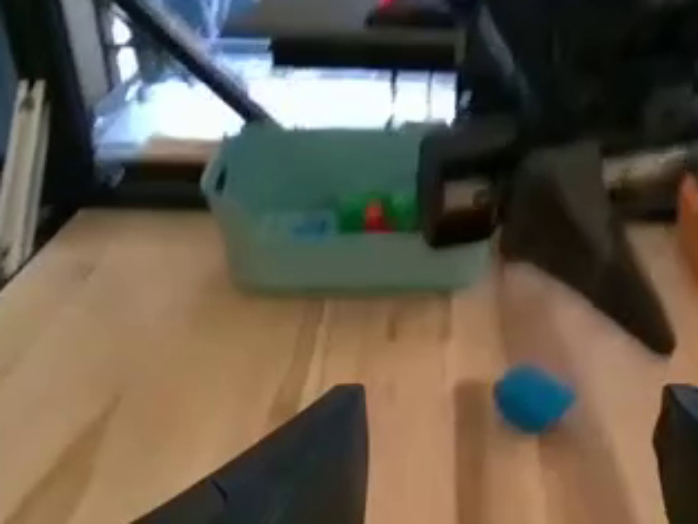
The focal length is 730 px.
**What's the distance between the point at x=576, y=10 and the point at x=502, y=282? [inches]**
About 10.6 inches.

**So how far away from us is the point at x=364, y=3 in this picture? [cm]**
About 106.2 centimeters.

